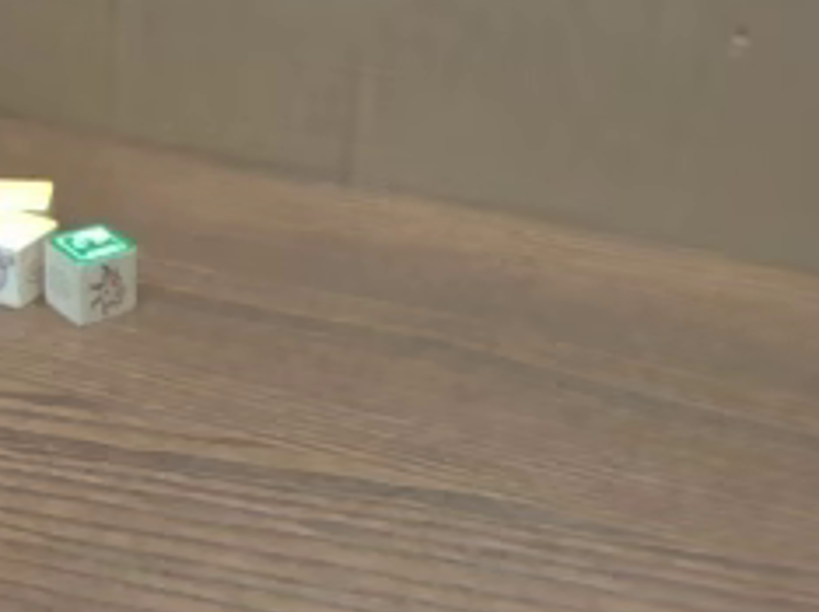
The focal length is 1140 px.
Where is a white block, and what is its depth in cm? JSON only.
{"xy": [5, 243], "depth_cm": 48.3}
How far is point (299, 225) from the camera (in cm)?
59.6
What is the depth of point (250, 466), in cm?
41.2
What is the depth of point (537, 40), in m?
0.595
